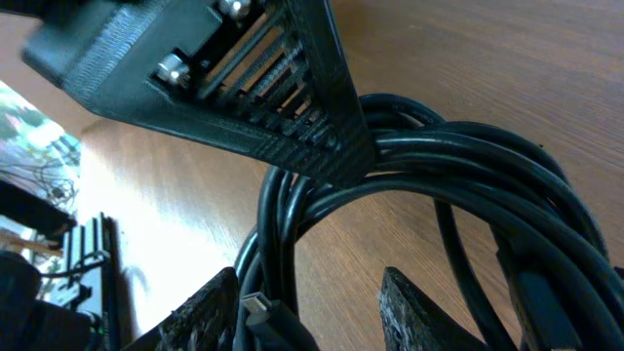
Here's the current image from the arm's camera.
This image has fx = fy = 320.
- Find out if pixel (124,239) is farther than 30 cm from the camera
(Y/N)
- Y
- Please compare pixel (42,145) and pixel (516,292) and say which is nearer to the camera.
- Going with pixel (516,292).
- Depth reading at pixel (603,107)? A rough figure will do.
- Roughly 33 cm from the viewpoint.
